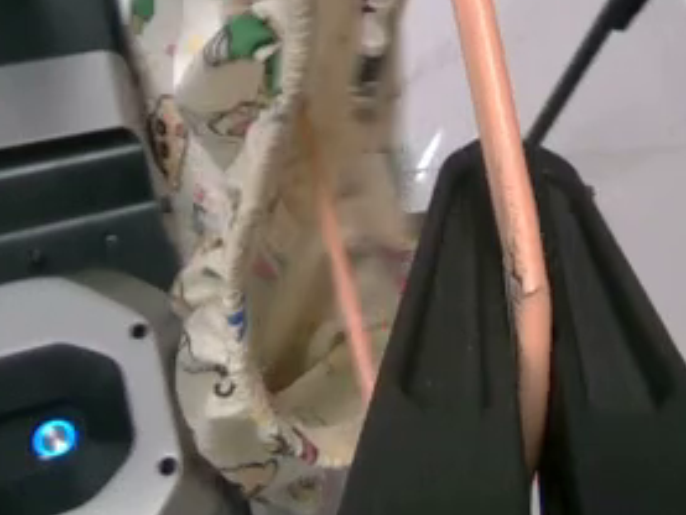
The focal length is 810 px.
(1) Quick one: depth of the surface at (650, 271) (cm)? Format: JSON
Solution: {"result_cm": 134.3}
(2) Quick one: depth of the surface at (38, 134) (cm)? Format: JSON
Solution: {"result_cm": 39.7}
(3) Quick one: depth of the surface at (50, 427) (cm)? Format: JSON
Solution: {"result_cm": 36.6}
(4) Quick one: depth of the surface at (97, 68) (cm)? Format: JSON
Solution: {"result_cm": 41.8}
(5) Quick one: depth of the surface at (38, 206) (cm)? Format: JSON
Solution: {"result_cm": 40.4}
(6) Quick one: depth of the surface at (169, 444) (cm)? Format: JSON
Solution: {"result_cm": 34.9}
